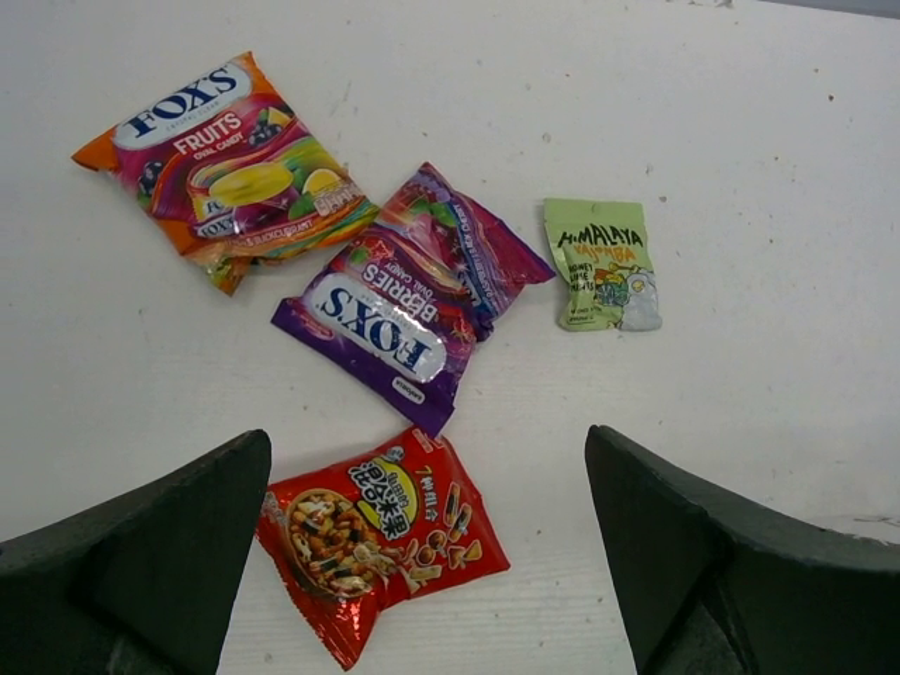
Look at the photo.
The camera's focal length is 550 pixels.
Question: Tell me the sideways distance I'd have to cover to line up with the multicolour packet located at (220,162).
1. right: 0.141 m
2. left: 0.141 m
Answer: 2

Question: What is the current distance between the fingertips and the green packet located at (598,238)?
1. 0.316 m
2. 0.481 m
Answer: 1

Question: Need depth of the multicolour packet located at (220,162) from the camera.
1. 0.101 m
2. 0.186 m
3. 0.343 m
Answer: 3

